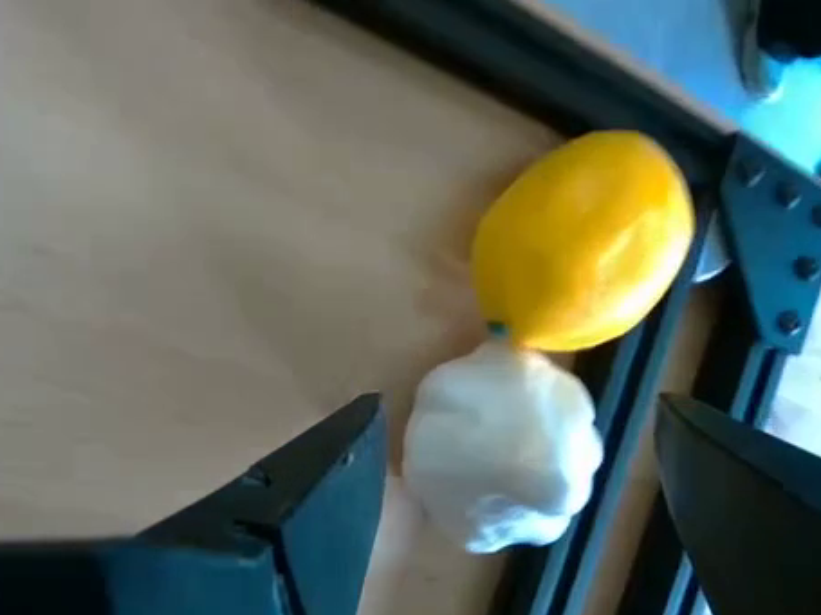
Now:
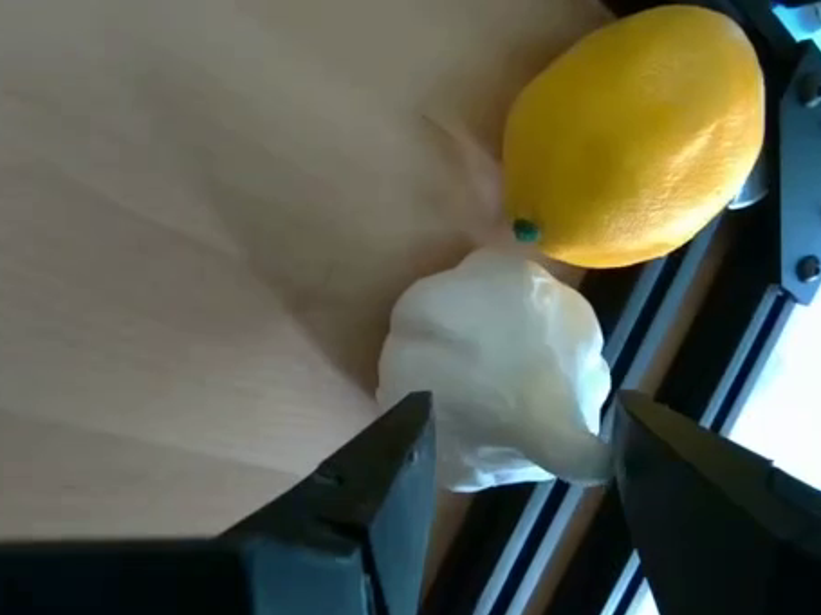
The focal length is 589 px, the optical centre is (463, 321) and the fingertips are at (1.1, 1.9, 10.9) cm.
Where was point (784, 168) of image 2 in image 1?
[740, 239]
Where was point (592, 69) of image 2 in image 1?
[527, 196]
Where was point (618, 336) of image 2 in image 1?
[608, 406]
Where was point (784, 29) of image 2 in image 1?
[711, 126]
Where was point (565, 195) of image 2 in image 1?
[521, 297]
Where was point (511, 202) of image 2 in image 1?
[481, 308]
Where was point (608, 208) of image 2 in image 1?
[556, 304]
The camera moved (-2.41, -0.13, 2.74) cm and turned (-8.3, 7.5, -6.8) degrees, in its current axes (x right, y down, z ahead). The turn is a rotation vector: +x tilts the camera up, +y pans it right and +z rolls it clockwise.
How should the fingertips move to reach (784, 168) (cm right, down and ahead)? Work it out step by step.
In image 1: (740, 239)
Lens distortion: small
With the camera's turn undone = (740, 239) rotated by (8.3, -7.5, 6.8) degrees = (669, 185)
Parallax in x = 669 - 784 = -115 px
Pixels from centre = 669 - 463 = 206 px
Depth = (focal length × move right - pixels from centre × move ahead) / parallax = (589 × (-2.41) - 206 × 2.74) / (-115) = (-1419.49 - 564.44) / (-115) = -1983.93 / (-115) = 17.3 cm
Right of the camera = (x - centre x) × depth / focal length = (784 - 463) × 17.3 / 589 = 9.4 cm
Down from the camera = (y - centre y) × depth / focal length = (168 - 321) × 17.3 / 589 = -4.5 cm
From the fingertips = (right, down, depth) - fingertips = (9.4, -4.5, 17.3) - (1.1, 1.9, 10.9) = (8.3, -6.4, 6.4) cm
Is that point where the fingertips would close? no
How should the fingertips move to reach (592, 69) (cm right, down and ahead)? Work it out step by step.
In image 1: (527, 196)
Lens distortion: small
With the camera's turn undone = (527, 196) rotated by (8.3, -7.5, 6.8) degrees = (471, 109)
Parallax in x = 471 - 592 = -121 px
Pixels from centre = 471 - 463 = 8 px
Depth = (focal length × move right - pixels from centre × move ahead) / parallax = (589 × (-2.41) - 8 × 2.74) / (-121) = (-1419.49 - 21.92) / (-121) = -1441.41 / (-121) = 11.9 cm
Right of the camera = (x - centre x) × depth / focal length = (592 - 463) × 11.9 / 589 = 2.6 cm
Down from the camera = (y - centre y) × depth / focal length = (69 - 321) × 11.9 / 589 = -5.1 cm
From the fingertips = (right, down, depth) - fingertips = (2.6, -5.1, 11.9) - (1.1, 1.9, 10.9) = (1.5, -7.0, 1.0) cm
Is that point where the fingertips would close? no
